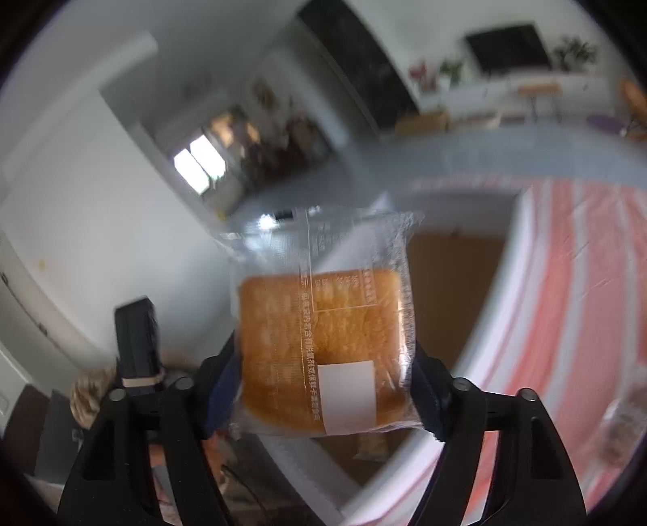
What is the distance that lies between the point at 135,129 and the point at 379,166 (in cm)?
346.3

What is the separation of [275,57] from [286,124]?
4.007 ft

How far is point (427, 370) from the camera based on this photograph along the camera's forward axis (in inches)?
3.51

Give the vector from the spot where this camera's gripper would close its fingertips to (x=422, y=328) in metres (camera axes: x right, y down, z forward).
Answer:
(0.145, 0.050, 0.203)

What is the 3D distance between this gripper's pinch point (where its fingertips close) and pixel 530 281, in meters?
0.333

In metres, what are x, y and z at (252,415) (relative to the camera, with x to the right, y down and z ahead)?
(-0.032, 0.068, 0.099)

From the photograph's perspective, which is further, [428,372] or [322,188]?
[322,188]

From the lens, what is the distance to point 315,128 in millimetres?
3705

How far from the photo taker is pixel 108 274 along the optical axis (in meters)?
1.481

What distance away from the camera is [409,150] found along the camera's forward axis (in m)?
2.369

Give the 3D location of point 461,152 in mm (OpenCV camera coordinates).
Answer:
(1239, -1019, 1787)

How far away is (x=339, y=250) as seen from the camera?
4.44 inches

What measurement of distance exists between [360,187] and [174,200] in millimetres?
1752

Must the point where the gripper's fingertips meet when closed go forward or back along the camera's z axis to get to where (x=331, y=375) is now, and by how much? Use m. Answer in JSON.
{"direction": "back", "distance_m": 0.030}

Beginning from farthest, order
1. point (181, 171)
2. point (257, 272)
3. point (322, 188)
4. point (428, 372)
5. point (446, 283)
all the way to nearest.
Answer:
point (181, 171) > point (322, 188) > point (446, 283) > point (257, 272) > point (428, 372)

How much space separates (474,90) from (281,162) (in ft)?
10.709

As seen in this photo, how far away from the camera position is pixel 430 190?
15.68 inches

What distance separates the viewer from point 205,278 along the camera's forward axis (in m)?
2.113

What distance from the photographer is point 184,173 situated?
3399 millimetres

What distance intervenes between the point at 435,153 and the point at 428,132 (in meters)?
0.528

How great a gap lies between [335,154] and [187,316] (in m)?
3.297

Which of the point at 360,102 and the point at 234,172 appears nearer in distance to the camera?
the point at 360,102

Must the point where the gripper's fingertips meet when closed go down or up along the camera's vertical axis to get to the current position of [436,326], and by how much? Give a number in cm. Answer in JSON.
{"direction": "down", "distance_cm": 4.5}

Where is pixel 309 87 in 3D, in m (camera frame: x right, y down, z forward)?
(-0.175, -2.834, 3.176)

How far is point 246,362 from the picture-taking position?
0.339 feet

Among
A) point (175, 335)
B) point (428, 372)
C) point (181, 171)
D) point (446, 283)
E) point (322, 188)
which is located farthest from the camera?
point (181, 171)

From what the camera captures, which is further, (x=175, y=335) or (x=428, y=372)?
(x=175, y=335)
